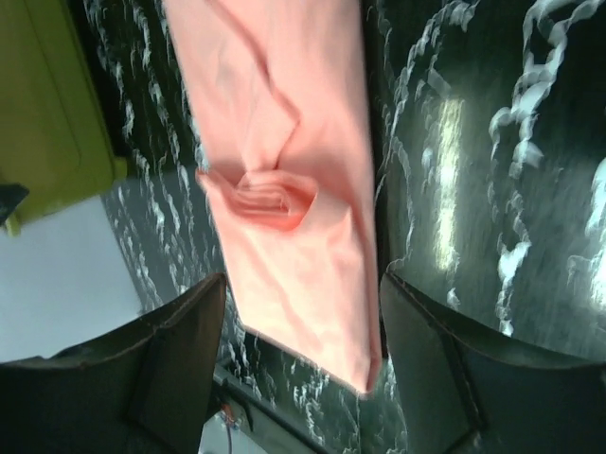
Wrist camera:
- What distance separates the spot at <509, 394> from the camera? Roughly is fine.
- 5 centimeters
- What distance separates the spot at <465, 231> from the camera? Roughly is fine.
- 24 centimeters
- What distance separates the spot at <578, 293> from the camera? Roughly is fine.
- 21 centimeters
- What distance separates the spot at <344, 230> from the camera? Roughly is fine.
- 28 centimeters
